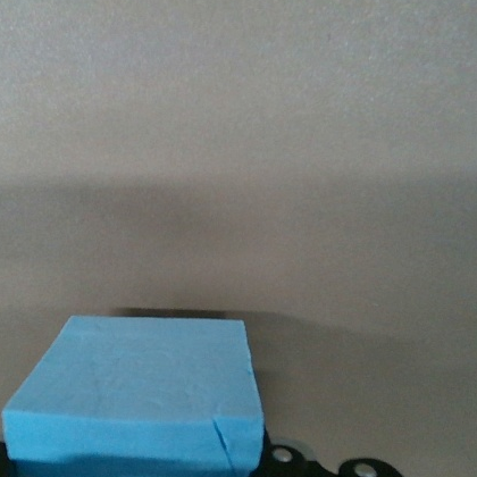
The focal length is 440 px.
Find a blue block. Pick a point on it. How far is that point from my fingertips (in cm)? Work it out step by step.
Where the fingertips would meet: at (150, 429), depth ≈ 16.4 cm
Blue block: at (133, 427), depth ≈ 10.3 cm
Ahead = object depth - fingertip depth = 10.3 - 16.4 = -6.1 cm
Right of the fingertips ≈ 0.0 cm
Down from the fingertips ≈ -2.4 cm
Distance = sqrt(ahead^2 + right^2 + down^2) = sqrt((-6.1)^2 + 0.0^2 + (-2.4)^2) = 6.6 cm
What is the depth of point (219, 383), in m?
0.117
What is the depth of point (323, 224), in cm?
15.6
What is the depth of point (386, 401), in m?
0.173
